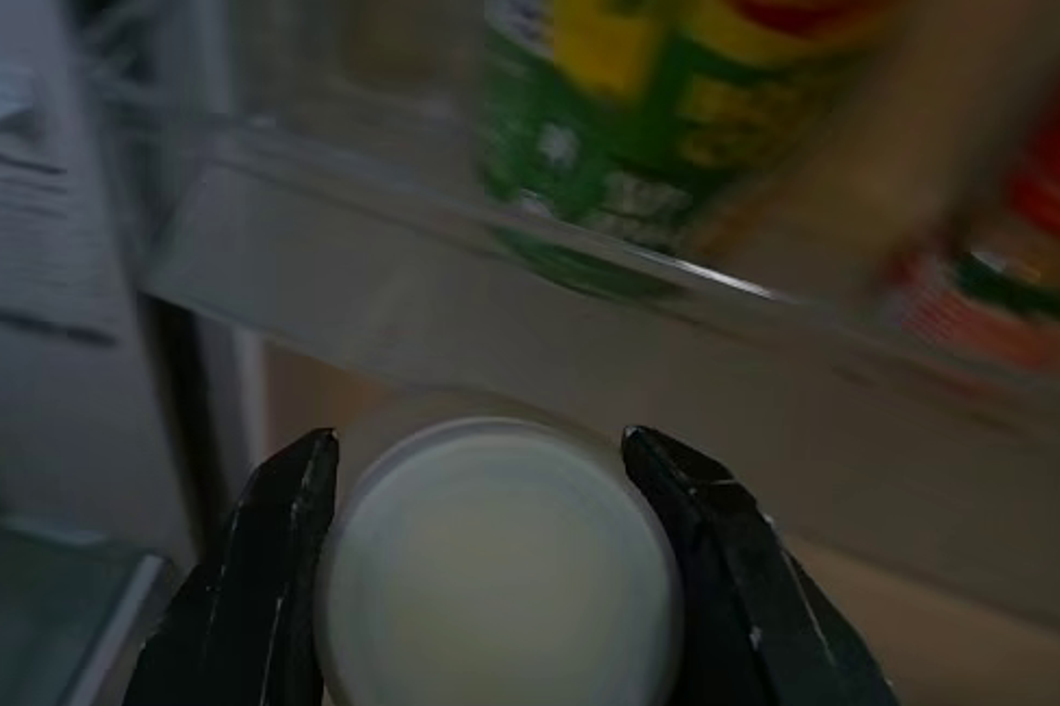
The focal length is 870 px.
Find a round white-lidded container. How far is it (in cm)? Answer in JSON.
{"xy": [498, 604], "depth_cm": 8.5}
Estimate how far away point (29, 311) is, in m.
0.370
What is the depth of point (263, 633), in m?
0.073
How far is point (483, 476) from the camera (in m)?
0.089
